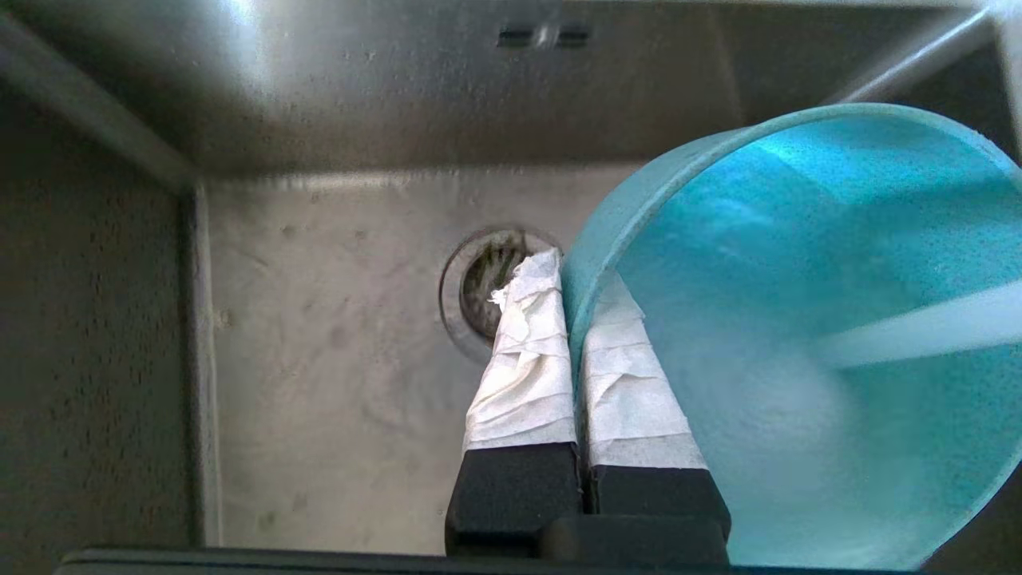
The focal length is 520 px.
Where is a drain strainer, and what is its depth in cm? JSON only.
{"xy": [484, 260], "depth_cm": 41.6}
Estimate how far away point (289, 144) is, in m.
0.339
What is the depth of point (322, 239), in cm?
39.2
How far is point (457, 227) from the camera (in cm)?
41.4
